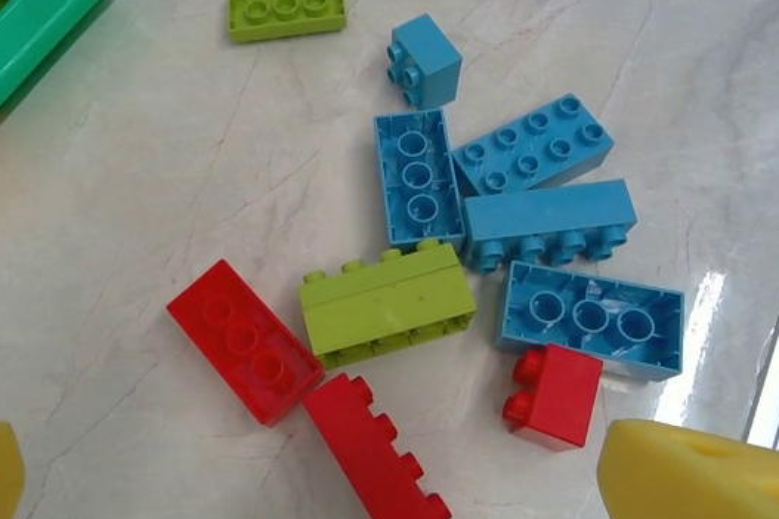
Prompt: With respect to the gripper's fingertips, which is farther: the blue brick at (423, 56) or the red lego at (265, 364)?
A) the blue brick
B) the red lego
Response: A

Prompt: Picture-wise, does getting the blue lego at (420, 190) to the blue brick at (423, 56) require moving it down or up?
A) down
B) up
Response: B

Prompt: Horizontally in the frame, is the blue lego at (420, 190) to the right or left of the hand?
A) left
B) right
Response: B

